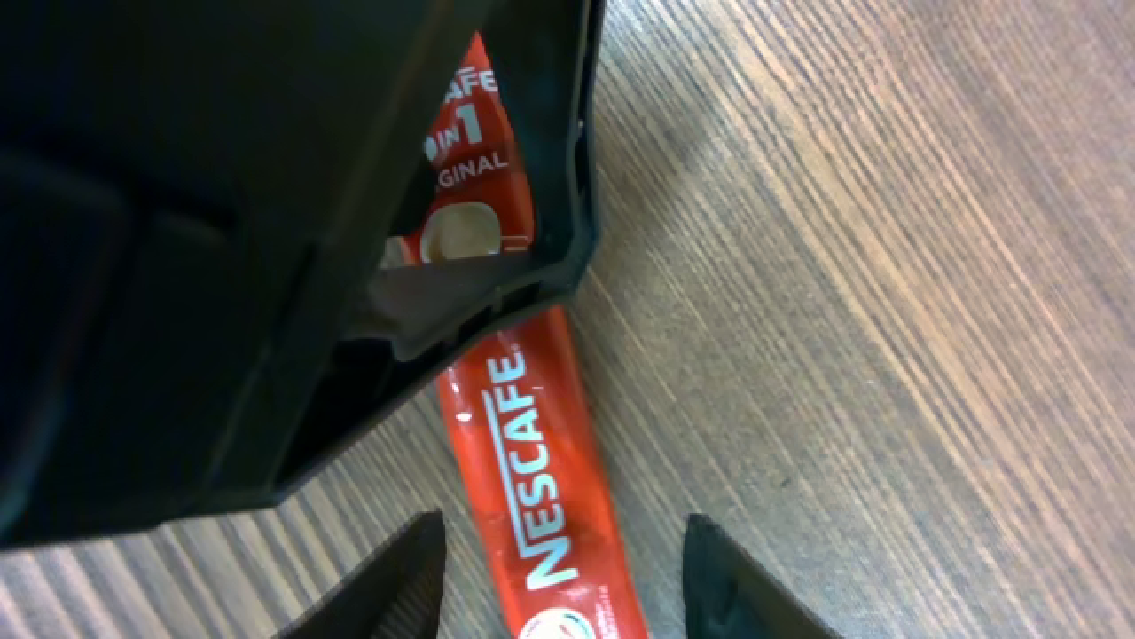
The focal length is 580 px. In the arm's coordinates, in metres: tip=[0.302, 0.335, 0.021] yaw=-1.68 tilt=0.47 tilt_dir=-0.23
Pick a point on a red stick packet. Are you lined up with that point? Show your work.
Red stick packet: at (509, 389)
Spot straight below the gripper: (554, 491)
Gap right in the image ≈ -0.009 m
Gap up in the image ≈ 0.021 m
Image right, in the arm's axes = (cos(yaw), sin(yaw)) = (cos(-1.68), sin(-1.68)) = (-0.109, -0.994)
Image up, in the arm's axes = (-sin(yaw), cos(yaw)) = (0.994, -0.109)
Move = gap right · image right + gap up · image up = -0.009 · (-0.109, -0.994) + 0.021 · (0.994, -0.109) = (0.022, 0.007) m
Goal = tip + move = (0.302, 0.335) + (0.022, 0.007) = (0.324, 0.342) m
Distance to move = √(0.022² + 0.007²) = 0.023 m
Lined up (within 0.02 m)? 0.023 ≥ 0.02, so no
